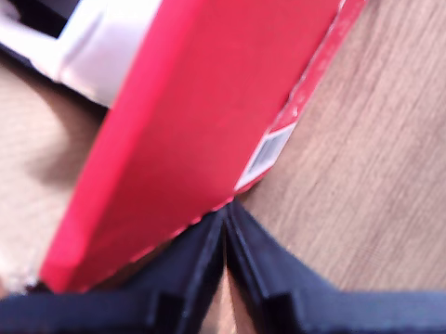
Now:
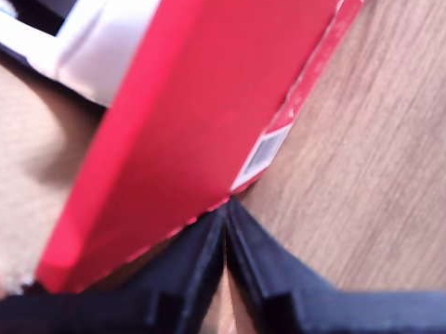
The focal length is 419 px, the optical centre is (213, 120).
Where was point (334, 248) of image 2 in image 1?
[337, 248]
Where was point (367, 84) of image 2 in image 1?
[370, 85]
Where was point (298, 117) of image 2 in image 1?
[302, 117]
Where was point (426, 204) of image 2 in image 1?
[429, 205]
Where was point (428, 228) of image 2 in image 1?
[432, 229]
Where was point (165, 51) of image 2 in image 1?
[172, 52]
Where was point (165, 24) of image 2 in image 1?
[172, 25]
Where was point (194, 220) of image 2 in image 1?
[198, 220]
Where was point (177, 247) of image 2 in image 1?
on the gripper
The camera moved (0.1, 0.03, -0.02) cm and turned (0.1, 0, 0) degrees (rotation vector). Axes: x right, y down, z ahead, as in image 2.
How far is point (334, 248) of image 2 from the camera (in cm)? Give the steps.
Same point in image 1: (337, 248)
Lens distortion: small
Without the rotation = (337, 248) rotated by (-0.1, 0, 0) degrees = (337, 249)
Shift in x = 337 - 334 = 3 px, too small to triangulate
Depth ≈ 13.2 cm
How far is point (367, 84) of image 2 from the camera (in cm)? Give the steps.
Same point in image 1: (370, 85)
Lens distortion: small
Without the rotation = (370, 85) rotated by (-0.1, 0, 0) degrees = (370, 86)
Shift in x = 370 - 367 = 3 px, too small to triangulate
Depth ≈ 12.2 cm
